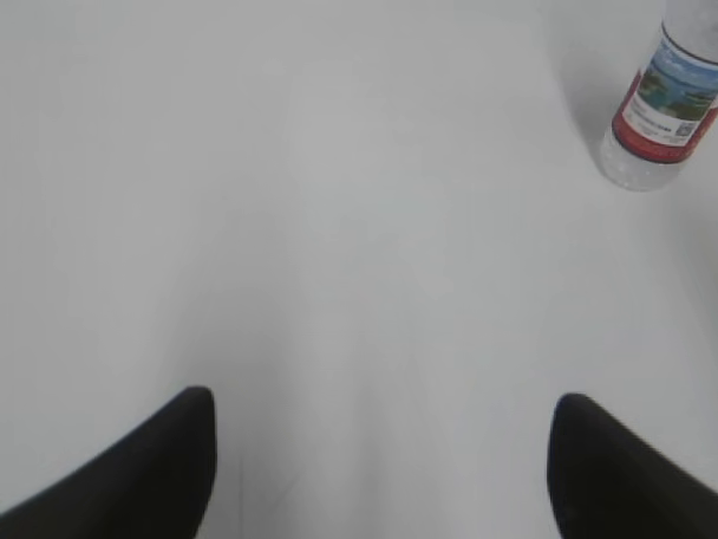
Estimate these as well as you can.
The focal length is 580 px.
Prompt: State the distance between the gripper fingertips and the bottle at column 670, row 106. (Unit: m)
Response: 0.348m

